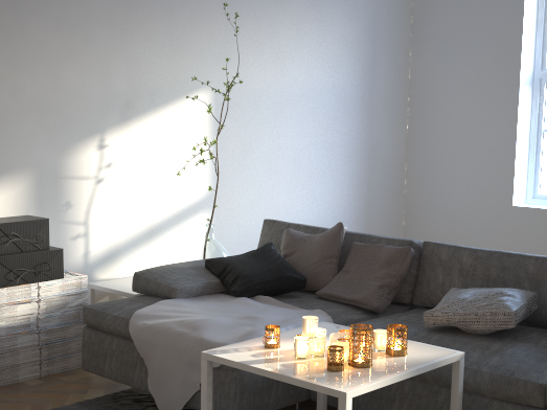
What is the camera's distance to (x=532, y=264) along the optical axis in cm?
431

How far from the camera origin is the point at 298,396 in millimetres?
4113

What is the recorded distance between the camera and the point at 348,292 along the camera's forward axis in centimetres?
465

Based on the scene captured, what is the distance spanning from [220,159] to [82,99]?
3.71ft

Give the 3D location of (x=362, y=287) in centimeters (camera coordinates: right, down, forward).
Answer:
(44, 41, 464)

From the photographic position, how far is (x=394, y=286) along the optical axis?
15.1ft

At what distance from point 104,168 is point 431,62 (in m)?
3.07

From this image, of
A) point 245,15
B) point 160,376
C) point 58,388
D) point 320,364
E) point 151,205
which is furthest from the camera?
point 245,15

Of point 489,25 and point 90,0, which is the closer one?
point 90,0

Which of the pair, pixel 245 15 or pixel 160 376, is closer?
pixel 160 376

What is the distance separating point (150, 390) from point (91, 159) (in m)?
1.56

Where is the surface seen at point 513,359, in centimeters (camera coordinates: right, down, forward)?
(92, 60, 362)

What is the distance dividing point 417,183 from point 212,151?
215 cm

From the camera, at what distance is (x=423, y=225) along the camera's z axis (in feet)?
24.2

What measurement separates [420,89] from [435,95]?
0.14m

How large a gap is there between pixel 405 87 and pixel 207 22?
2.16 metres

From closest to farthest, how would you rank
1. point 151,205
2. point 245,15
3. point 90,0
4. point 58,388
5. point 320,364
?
1. point 320,364
2. point 58,388
3. point 90,0
4. point 151,205
5. point 245,15

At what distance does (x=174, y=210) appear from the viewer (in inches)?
222

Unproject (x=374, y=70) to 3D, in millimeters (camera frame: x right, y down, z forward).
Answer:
(750, -998, 7038)

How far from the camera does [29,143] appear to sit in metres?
4.85

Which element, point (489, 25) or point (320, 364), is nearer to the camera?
point (320, 364)

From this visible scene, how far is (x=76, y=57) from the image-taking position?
198 inches

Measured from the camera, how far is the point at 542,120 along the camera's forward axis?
22.7 ft
